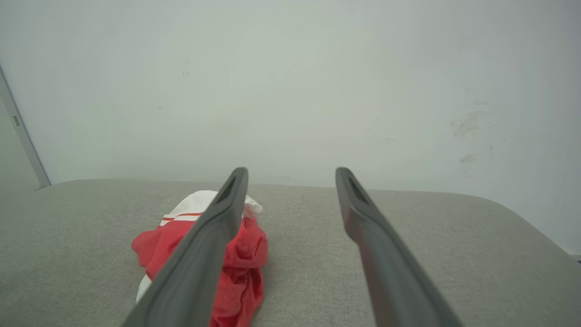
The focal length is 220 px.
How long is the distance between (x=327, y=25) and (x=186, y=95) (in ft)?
1.384

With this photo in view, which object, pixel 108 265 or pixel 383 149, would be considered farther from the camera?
pixel 383 149

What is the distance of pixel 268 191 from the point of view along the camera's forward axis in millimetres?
469

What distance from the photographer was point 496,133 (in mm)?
538

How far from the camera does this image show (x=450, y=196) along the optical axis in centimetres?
45.8

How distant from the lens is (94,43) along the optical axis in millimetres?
624

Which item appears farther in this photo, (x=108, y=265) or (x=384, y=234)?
(x=108, y=265)

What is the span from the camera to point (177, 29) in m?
0.576

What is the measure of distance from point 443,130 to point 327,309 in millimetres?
536

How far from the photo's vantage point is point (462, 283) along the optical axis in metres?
0.251

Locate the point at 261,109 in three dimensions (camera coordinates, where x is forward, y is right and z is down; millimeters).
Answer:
(611, -75, -141)

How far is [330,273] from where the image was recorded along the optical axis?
0.879ft

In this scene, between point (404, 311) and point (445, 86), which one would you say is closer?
point (404, 311)

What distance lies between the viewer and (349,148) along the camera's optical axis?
61.2 centimetres

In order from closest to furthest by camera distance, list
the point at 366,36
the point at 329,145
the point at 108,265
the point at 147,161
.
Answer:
the point at 108,265
the point at 366,36
the point at 329,145
the point at 147,161

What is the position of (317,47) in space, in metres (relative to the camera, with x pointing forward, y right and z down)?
(0.538, 0.069, -0.277)

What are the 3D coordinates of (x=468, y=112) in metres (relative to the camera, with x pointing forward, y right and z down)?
(0.534, 0.442, -0.117)

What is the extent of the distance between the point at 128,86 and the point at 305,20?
55.2cm

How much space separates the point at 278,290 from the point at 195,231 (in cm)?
21.5

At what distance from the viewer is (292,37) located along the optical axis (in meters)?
0.539

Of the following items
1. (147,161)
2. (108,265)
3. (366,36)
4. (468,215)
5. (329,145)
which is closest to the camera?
(108,265)

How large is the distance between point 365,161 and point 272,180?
28.0 centimetres

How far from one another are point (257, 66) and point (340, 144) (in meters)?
0.301
